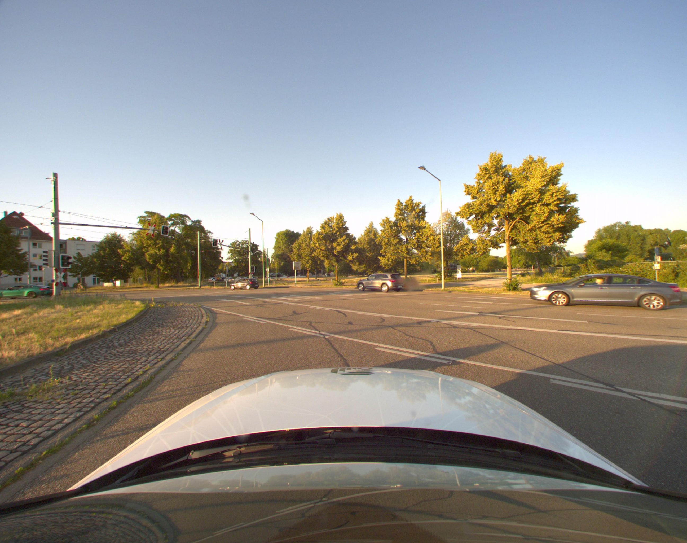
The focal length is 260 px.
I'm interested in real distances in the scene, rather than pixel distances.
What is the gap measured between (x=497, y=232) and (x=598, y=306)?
9.86 meters

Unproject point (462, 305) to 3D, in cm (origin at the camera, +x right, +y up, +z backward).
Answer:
(527, -164, -1188)

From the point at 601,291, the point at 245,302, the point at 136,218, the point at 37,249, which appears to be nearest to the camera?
the point at 601,291

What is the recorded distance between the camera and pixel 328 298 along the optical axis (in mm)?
16604

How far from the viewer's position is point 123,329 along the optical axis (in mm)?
7011

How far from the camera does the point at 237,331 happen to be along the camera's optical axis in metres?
7.00

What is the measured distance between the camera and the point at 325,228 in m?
32.7

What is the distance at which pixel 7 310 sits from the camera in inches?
441

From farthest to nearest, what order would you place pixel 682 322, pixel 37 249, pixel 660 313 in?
pixel 37 249 > pixel 660 313 > pixel 682 322

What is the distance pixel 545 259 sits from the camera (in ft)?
134

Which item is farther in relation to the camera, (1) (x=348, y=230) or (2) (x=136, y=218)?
(2) (x=136, y=218)

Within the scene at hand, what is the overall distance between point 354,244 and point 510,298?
21.3 meters

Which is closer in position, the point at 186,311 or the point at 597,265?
the point at 186,311

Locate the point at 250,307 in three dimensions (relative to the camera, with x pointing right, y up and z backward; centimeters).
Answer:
(-473, -178, -1246)

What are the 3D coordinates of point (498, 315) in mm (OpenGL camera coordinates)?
(5373, -1599, -9206)

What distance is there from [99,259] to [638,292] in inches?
2534

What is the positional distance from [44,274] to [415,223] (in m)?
88.6

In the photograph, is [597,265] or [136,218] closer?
[597,265]

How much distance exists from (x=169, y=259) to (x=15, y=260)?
1812 centimetres

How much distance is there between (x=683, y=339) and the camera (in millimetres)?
5582

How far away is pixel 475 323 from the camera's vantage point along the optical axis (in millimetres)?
7793

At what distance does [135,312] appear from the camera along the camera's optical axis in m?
9.27

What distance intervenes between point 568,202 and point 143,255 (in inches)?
2034
